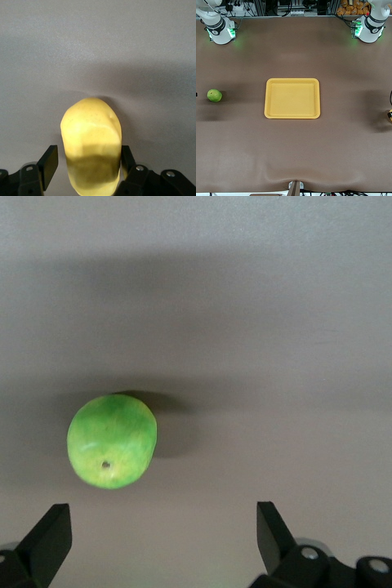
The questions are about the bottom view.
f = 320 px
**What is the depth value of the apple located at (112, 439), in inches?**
10.0 in

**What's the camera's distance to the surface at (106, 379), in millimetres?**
298 mm

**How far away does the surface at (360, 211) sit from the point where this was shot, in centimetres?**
22.6 cm

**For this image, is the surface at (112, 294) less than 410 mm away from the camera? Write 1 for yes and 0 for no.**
1

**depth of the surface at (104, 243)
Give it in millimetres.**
244 mm

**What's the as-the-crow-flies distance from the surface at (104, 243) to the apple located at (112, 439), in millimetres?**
156 mm

